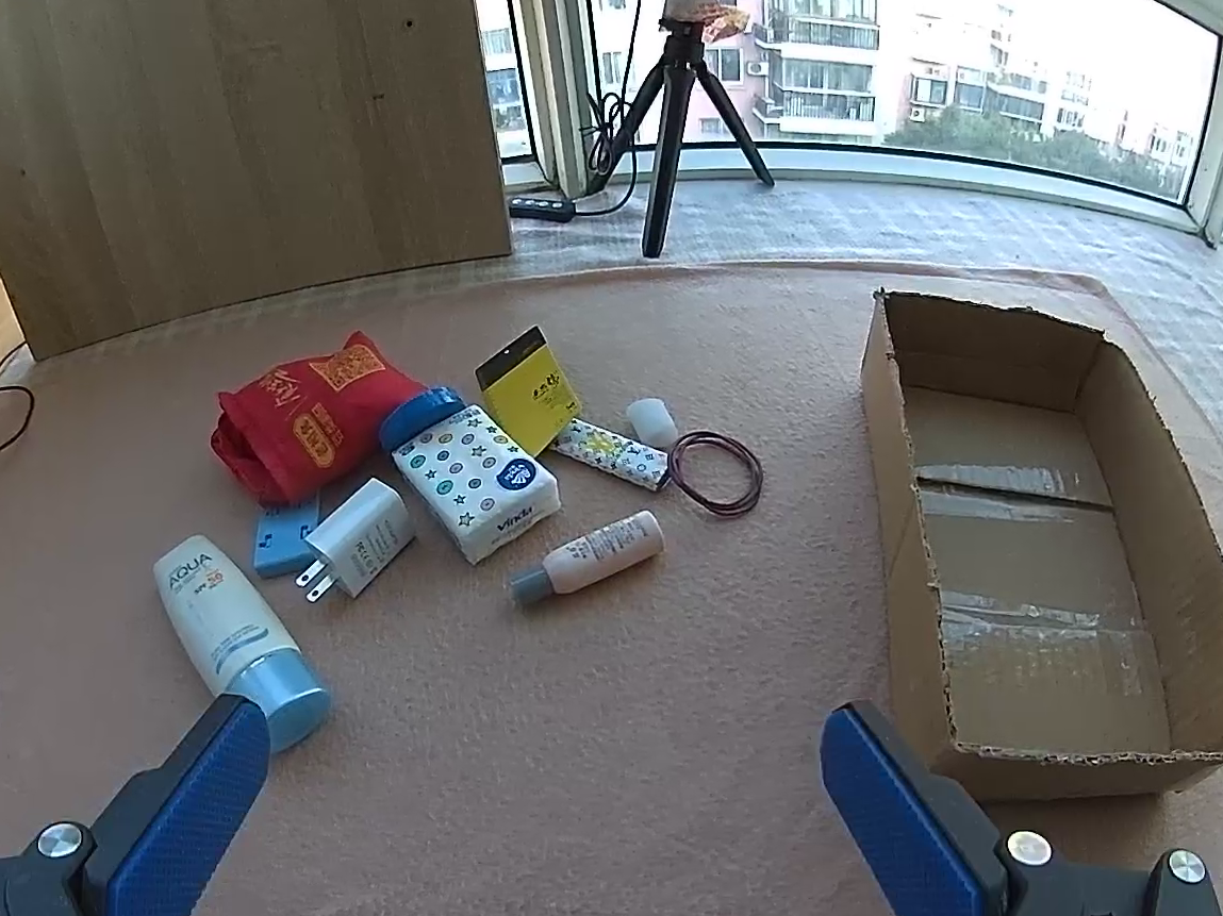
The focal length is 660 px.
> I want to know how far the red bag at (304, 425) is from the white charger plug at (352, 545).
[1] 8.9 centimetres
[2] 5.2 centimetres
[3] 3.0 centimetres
1
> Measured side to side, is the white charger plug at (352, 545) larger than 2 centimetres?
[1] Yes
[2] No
1
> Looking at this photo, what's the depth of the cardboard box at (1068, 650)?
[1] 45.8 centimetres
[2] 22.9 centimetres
2
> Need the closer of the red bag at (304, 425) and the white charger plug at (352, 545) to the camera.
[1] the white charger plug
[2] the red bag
1
